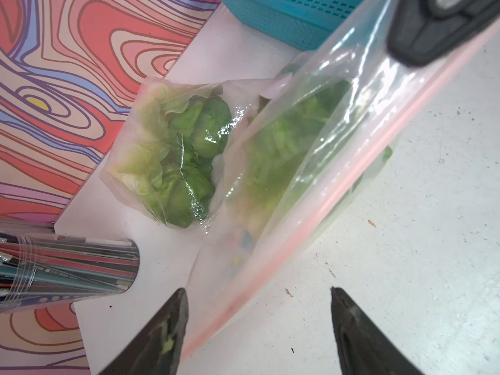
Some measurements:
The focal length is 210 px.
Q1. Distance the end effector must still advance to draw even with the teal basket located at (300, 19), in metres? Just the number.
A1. 0.237

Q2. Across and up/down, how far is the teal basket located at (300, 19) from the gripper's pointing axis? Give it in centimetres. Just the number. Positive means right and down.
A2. (+4.9, -13.3)

